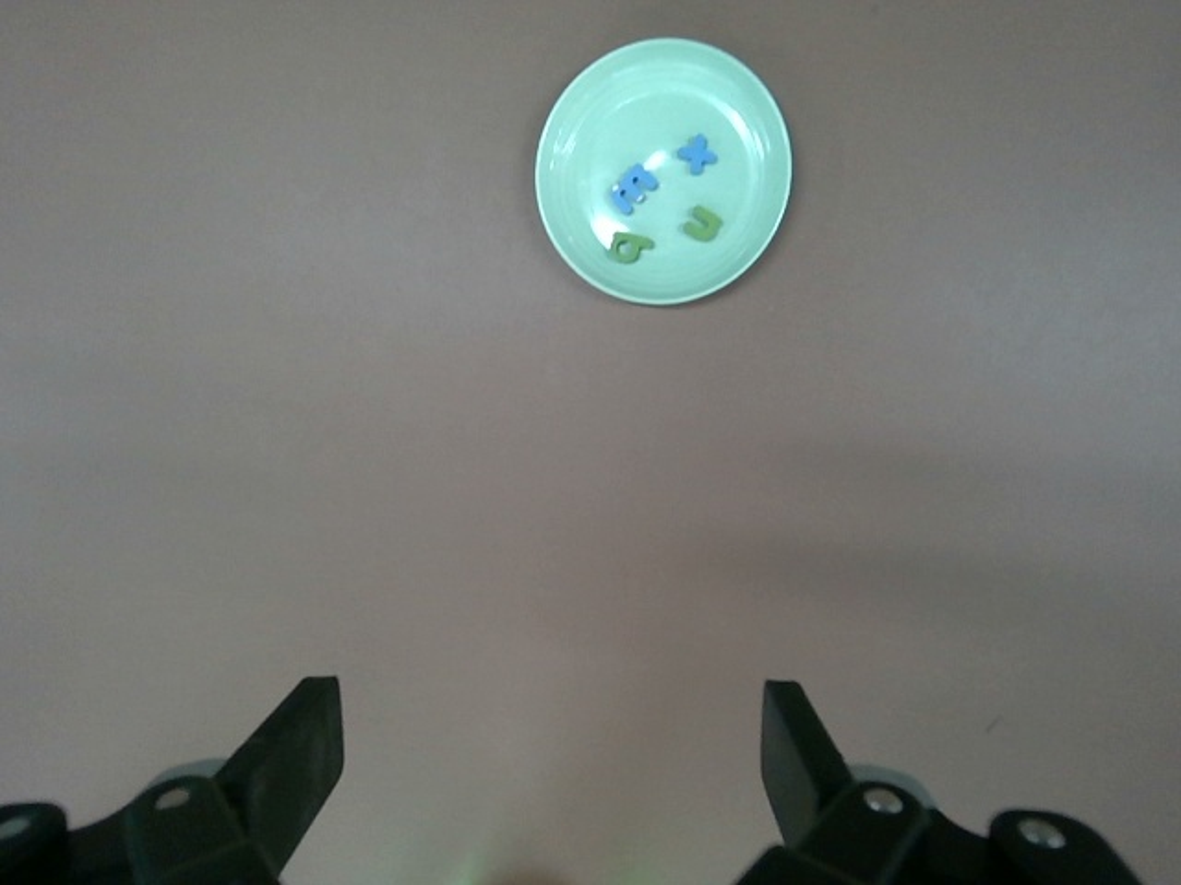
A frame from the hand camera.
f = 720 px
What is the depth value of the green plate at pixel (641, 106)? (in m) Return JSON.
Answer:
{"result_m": 0.569}
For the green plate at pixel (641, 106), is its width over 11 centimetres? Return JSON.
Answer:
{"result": true}
